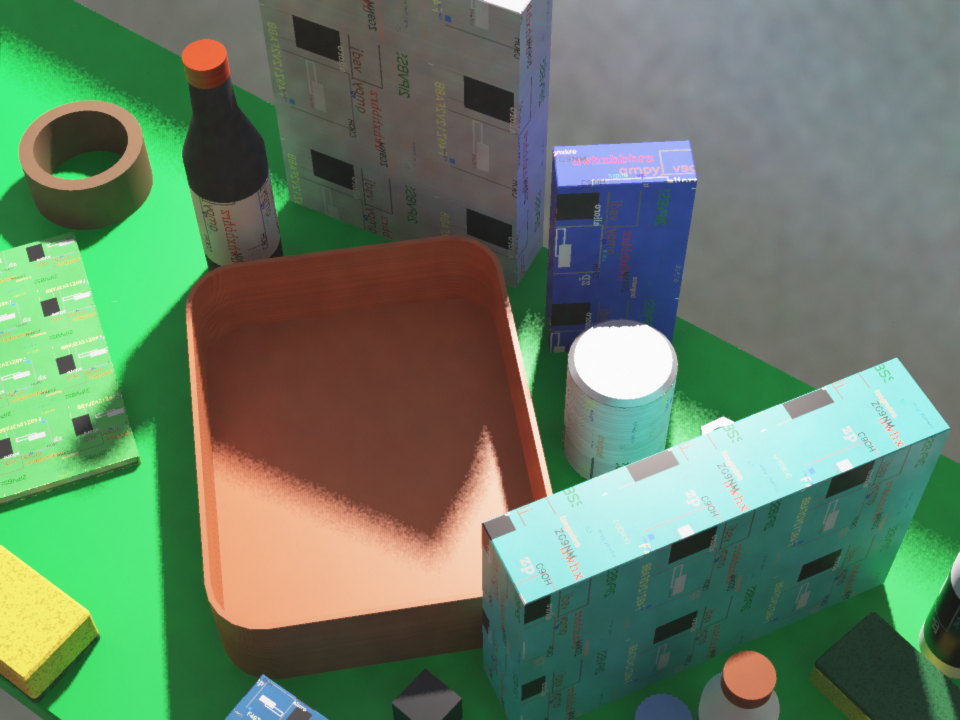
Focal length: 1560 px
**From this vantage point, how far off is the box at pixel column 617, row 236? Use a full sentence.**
In this image, the depth of the box at pixel column 617, row 236 is roughly 1.082 m.

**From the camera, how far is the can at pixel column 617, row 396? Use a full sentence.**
The depth of the can at pixel column 617, row 396 is 1.033 m.

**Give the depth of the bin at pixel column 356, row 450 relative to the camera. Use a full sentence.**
The range from the camera to the bin at pixel column 356, row 450 is 1.136 m.

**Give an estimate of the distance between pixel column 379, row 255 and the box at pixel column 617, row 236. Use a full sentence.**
The Euclidean distance from pixel column 379, row 255 to the box at pixel column 617, row 236 measures 0.188 m.

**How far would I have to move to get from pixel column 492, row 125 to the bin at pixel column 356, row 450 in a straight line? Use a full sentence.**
Going straight from pixel column 492, row 125 to the bin at pixel column 356, row 450 covers 0.254 m.

